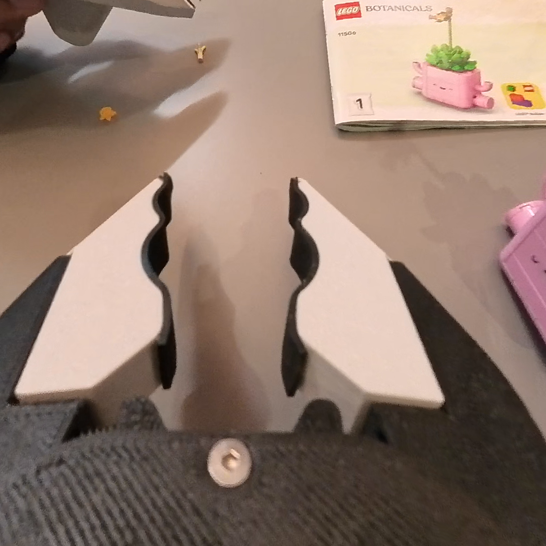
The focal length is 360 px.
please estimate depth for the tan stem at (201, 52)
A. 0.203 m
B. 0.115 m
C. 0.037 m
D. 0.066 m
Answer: A. 0.203 m
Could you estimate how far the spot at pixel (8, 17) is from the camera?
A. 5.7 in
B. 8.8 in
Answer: A. 5.7 in
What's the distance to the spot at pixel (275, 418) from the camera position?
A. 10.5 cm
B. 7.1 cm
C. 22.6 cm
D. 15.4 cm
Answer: D. 15.4 cm
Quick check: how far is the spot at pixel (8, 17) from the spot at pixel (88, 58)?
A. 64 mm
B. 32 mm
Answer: A. 64 mm
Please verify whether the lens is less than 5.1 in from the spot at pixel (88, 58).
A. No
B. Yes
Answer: A. No
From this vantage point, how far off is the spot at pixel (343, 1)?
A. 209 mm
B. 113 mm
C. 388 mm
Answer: A. 209 mm
